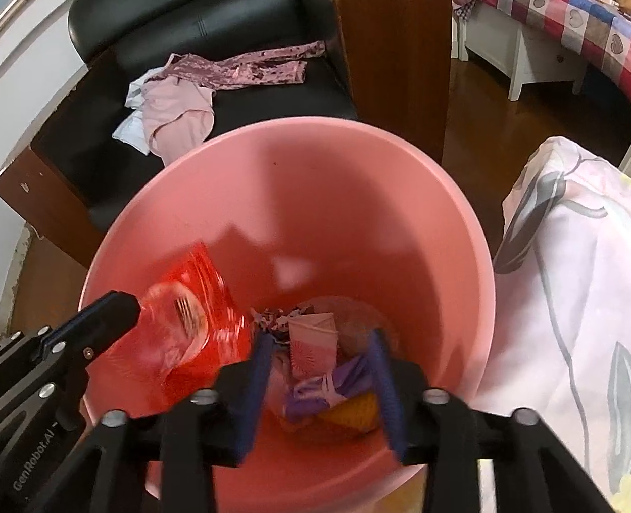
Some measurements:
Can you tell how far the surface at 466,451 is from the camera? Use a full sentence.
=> The surface at 466,451 lies at roughly 5.4 centimeters from the camera.
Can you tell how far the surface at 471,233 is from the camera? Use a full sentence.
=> The surface at 471,233 lies at roughly 12.0 centimeters from the camera.
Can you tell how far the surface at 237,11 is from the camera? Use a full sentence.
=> The surface at 237,11 lies at roughly 60.2 centimeters from the camera.
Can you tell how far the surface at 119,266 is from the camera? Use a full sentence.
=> The surface at 119,266 lies at roughly 17.7 centimeters from the camera.
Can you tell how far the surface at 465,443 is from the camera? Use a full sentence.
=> The surface at 465,443 lies at roughly 5.7 centimeters from the camera.
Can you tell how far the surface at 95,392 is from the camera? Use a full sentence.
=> The surface at 95,392 lies at roughly 12.3 centimeters from the camera.
